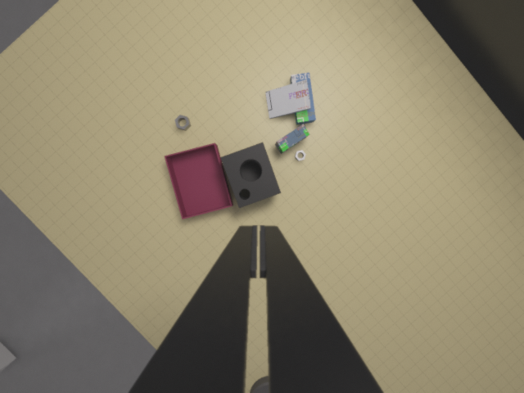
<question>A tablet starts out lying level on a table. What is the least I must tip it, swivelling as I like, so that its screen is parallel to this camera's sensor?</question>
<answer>Roughly 3°</answer>
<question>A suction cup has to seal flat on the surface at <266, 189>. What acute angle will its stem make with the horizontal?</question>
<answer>Roughly 90°</answer>
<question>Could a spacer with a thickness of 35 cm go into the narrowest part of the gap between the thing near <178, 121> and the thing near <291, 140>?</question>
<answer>No</answer>
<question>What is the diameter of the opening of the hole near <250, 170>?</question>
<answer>Roughly 4 cm</answer>
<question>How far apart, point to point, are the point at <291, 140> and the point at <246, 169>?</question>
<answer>Roughly 11 cm</answer>
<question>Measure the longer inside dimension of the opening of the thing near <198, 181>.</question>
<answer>Roughly 12 cm</answer>
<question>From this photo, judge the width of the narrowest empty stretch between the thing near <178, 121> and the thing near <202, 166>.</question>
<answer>Roughly 4 cm</answer>
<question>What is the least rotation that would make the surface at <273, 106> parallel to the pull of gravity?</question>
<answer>Roughly 68°</answer>
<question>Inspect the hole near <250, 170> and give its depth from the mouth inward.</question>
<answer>Roughly 4 cm</answer>
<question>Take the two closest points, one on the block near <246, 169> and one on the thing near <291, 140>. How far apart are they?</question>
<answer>Roughly 3 cm</answer>
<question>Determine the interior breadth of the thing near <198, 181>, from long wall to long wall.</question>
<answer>Roughly 9 cm</answer>
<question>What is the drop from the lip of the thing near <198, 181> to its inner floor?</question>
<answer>Roughly 3 cm</answer>
